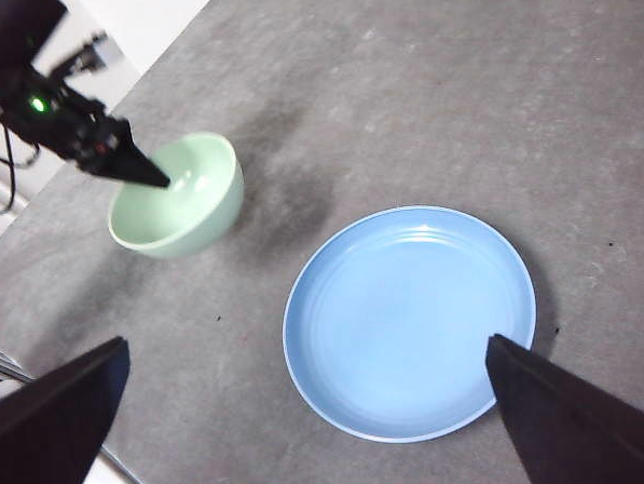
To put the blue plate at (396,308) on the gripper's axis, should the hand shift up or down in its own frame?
Down.
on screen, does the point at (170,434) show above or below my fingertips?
Below.
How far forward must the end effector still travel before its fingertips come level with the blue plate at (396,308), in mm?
251 mm.
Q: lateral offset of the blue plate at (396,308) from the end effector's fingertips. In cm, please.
7.4 cm right.
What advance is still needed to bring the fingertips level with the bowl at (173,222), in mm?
366 mm.
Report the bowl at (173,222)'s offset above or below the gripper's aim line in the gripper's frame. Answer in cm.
9.7 cm down.
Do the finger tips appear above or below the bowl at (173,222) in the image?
Below.
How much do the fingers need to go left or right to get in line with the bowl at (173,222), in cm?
13.8 cm left.
